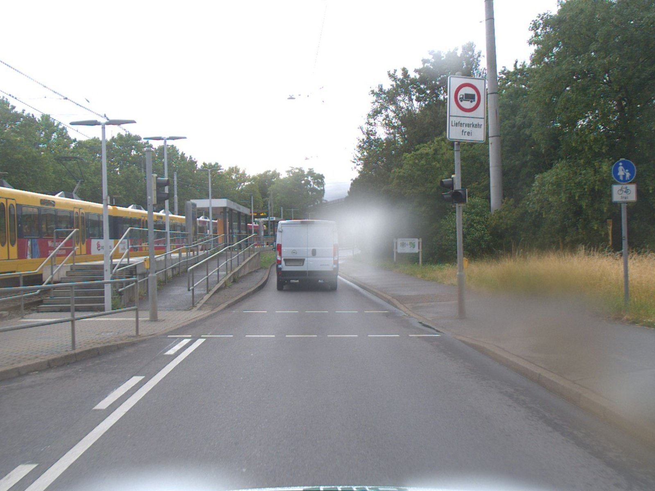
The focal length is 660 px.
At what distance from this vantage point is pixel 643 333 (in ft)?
32.0

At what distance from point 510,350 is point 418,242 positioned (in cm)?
2344

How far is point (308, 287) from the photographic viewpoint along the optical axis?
21734 mm

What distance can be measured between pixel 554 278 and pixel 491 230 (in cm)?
1407

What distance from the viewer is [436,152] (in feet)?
107

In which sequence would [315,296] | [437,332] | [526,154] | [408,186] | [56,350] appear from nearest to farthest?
1. [56,350]
2. [437,332]
3. [315,296]
4. [526,154]
5. [408,186]

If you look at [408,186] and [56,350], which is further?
[408,186]

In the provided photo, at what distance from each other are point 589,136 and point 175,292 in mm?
15790

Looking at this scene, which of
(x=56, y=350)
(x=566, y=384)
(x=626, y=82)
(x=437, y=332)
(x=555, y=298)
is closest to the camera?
(x=566, y=384)

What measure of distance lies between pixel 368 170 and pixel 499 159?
14947 mm

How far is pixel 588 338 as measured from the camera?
30.9ft

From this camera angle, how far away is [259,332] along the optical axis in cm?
1094

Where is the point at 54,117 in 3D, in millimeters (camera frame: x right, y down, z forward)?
(-33046, -14750, 79543)

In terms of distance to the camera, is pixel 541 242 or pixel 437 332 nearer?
pixel 437 332

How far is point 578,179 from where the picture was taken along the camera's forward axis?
24.4 metres

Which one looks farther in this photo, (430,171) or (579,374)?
(430,171)

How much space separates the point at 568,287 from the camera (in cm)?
1404

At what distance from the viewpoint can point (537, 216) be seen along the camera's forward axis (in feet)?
90.8

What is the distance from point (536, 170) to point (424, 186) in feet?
19.0

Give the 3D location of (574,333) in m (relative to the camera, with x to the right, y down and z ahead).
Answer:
(3.71, 1.26, 9.98)

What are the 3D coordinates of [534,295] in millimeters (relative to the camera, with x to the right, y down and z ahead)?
(4570, 1058, 14637)

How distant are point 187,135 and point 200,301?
8.10 metres

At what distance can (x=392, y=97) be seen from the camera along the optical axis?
41993 millimetres
